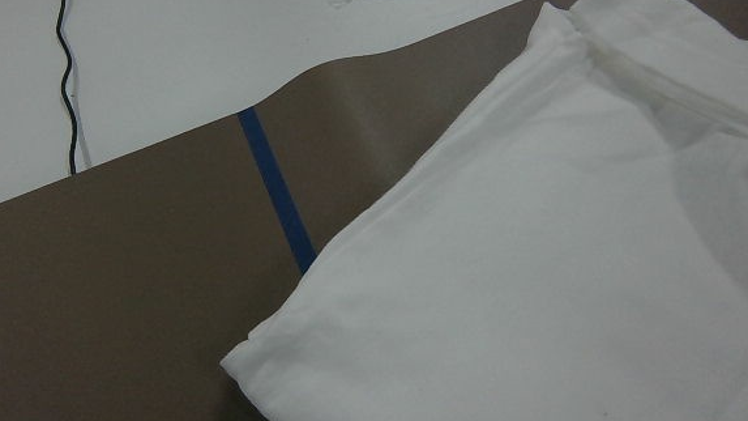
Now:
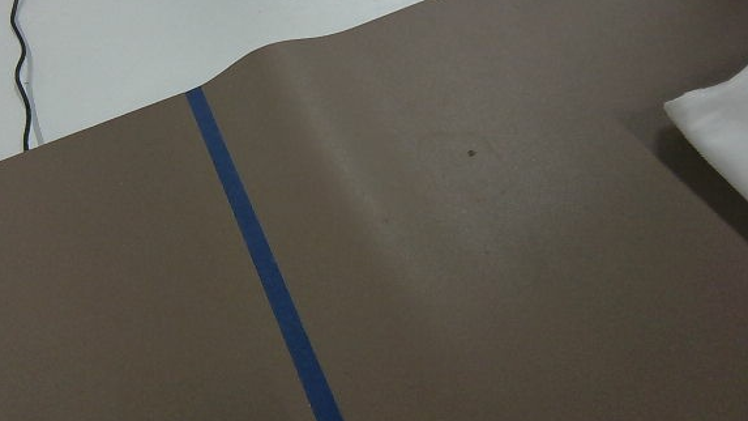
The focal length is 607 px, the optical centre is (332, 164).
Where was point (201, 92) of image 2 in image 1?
[253, 113]
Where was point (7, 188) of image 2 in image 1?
[55, 214]
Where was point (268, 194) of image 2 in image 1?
[325, 225]
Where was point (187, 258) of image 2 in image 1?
[241, 293]
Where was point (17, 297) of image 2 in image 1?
[66, 331]
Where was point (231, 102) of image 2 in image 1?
[285, 125]
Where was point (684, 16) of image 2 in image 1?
out of view
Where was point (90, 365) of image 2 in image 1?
[142, 408]
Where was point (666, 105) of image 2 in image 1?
out of view
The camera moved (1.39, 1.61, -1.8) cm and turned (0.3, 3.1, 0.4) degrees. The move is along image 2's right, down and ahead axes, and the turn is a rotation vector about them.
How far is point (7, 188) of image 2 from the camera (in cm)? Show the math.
Match in image 1: (55, 214)
Lens distortion: small
Corrected for the turn = (55, 214) rotated by (-0.3, -3.1, -0.4) degrees = (15, 221)
Disparity in y = 221 - 188 = 33 px
Pixels from centre = 221 - 164 = 57 px
Depth = (focal length × move down - pixels from centre × move ahead) / disparity = (607 × 1.61 - 57 × (-1.8)) / 33 = (977.27 - (-102.6)) / 33 = 1079.87 / 33 = 32.7 cm
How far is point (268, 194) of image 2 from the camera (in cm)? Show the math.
Match in image 1: (325, 225)
Lens distortion: small
Corrected for the turn = (325, 225) rotated by (-0.3, -3.1, -0.4) degrees = (293, 229)
Disparity in y = 229 - 194 = 35 px
Pixels from centre = 229 - 164 = 65 px
Depth = (focal length × move down - pixels from centre × move ahead) / disparity = (607 × 1.61 - 65 × (-1.8)) / 35 = (977.27 - (-117)) / 35 = 1094.27 / 35 = 31.3 cm
